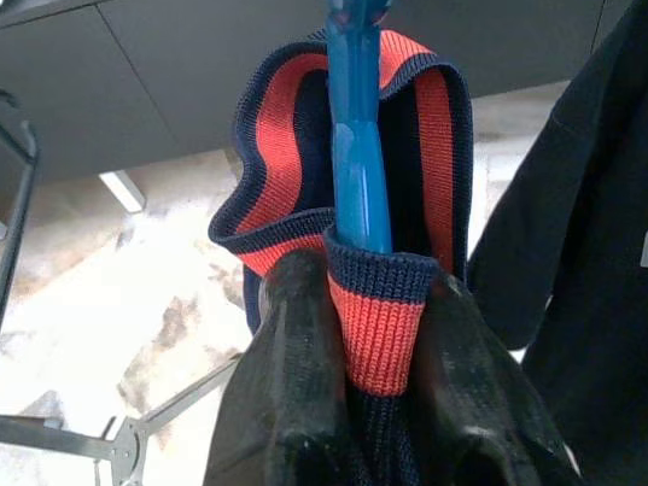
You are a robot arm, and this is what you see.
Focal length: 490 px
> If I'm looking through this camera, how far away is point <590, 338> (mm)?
347 mm
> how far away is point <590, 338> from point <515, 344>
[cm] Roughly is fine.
5 cm
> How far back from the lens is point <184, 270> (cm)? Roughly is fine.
108 cm
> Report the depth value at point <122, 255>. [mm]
1143 mm
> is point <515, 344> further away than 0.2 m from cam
yes
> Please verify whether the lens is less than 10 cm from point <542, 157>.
no
